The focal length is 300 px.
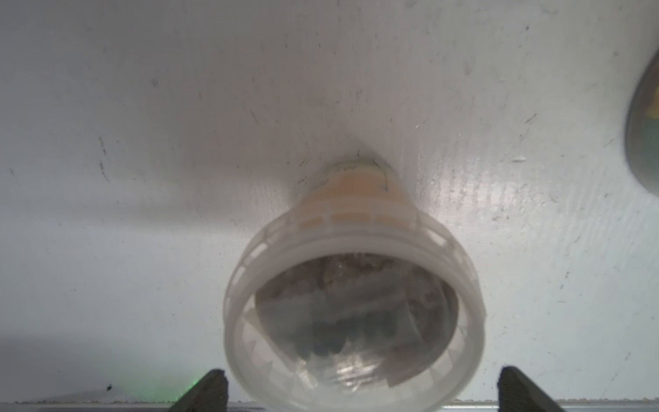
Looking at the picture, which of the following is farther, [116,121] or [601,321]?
[601,321]

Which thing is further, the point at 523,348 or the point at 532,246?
the point at 523,348

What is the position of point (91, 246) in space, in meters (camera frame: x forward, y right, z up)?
(0.146, -0.111, -0.018)

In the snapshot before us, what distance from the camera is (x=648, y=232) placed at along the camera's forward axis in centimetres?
12.9

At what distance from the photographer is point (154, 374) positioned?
18.5 cm

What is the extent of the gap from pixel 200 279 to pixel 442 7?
0.496ft

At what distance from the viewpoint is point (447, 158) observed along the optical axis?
0.389ft

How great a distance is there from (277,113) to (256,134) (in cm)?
1.2

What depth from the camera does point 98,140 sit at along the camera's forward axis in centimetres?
12.4

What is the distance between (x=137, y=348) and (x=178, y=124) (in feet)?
0.426

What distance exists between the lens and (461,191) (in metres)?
0.124

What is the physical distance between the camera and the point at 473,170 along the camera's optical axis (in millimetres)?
120

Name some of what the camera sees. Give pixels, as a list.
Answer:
- seed container (353, 312)

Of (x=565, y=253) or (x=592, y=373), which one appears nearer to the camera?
(x=565, y=253)

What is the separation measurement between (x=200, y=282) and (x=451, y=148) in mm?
133

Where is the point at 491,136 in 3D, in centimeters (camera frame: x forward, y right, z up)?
(11.4, 6.5, 2.6)

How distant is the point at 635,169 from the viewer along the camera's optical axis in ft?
0.370

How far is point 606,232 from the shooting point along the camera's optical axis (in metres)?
0.130
